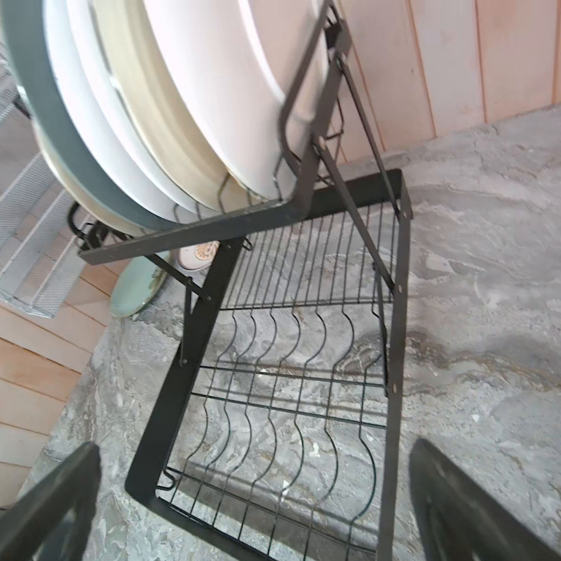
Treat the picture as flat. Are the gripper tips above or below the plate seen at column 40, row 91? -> below
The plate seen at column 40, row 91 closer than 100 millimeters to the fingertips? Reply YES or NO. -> NO
